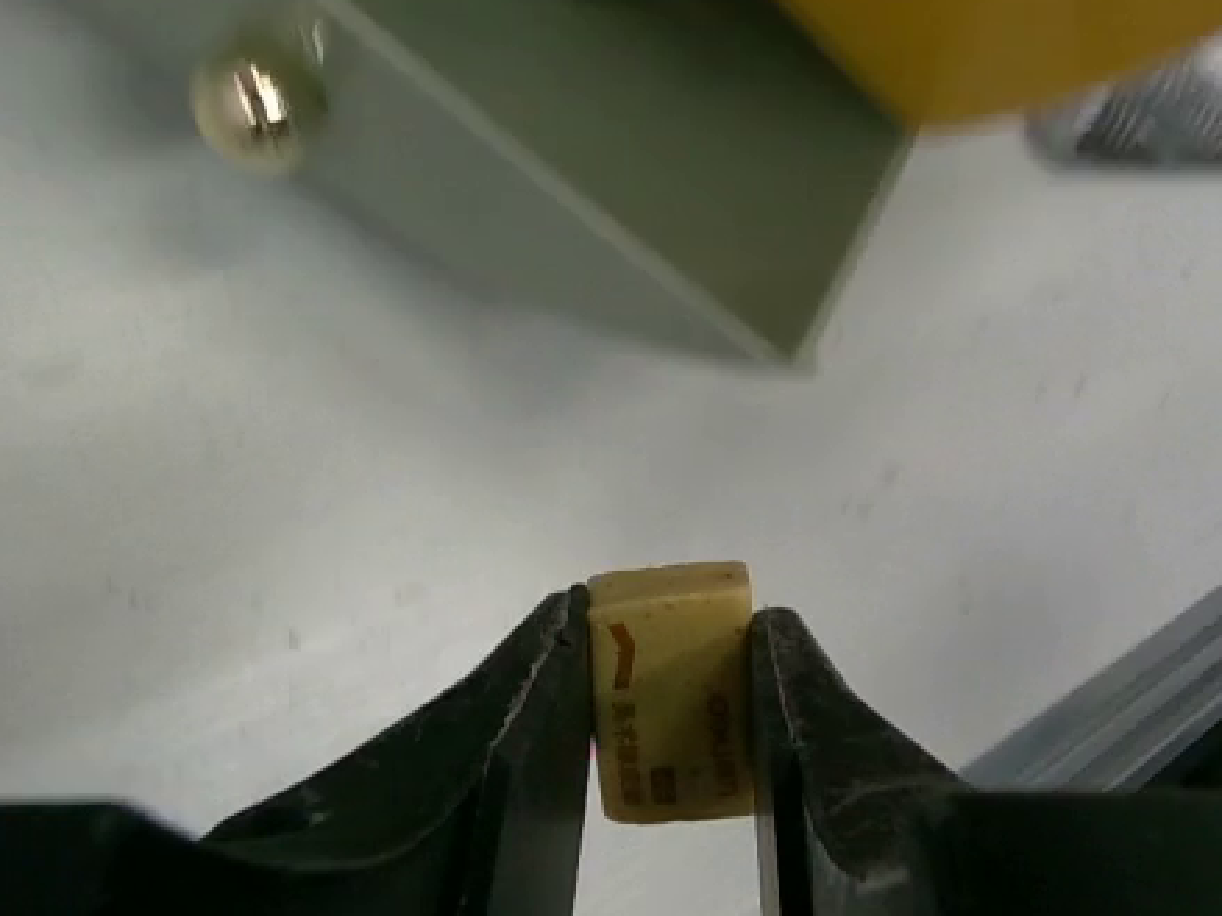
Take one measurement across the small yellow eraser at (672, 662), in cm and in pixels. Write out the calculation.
Actual size ≈ 3.1 cm
Opposite edges: (667, 568), (682, 818)
Apparent size = √((682 − 667)² + (818 − 568)²) = 250 px
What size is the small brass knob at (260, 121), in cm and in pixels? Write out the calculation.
Actual size ≈ 2.5 cm
Opposite edges: (260, 34), (260, 174)
Apparent size = 174 − 34 = 140 px
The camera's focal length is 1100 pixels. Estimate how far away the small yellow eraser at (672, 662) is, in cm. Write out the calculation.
Depth = focal length × actual size ÷ apparent size = 1100 × 3.1 ÷ 250 = 13.6 cm
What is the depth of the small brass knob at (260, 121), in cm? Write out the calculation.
Depth = focal length × actual size ÷ apparent size = 1100 × 2.5 ÷ 140 = 19.6 cm
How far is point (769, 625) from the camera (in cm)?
13.2
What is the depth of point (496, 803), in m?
0.084
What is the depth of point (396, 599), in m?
0.277
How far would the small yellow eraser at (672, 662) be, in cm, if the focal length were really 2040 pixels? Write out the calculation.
Depth = focal length × actual size ÷ apparent size = 2040 × 3.1 ÷ 250 = 25.3 cm
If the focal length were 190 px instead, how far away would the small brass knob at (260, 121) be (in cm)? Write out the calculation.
Depth = focal length × actual size ÷ apparent size = 190 × 2.5 ÷ 140 = 3.4 cm
